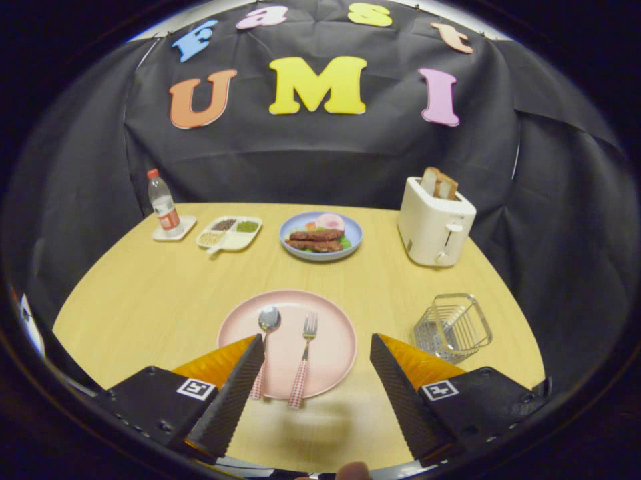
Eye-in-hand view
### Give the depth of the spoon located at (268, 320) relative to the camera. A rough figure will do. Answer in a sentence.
Relative to the camera, the spoon located at (268, 320) sits at a depth of 31 centimeters.

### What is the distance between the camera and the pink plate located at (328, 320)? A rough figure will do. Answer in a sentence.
The pink plate located at (328, 320) has a depth from the camera of 32 centimeters.

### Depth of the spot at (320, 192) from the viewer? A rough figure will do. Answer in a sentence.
The distance from the camera to the spot at (320, 192) comes out to 78 centimeters.

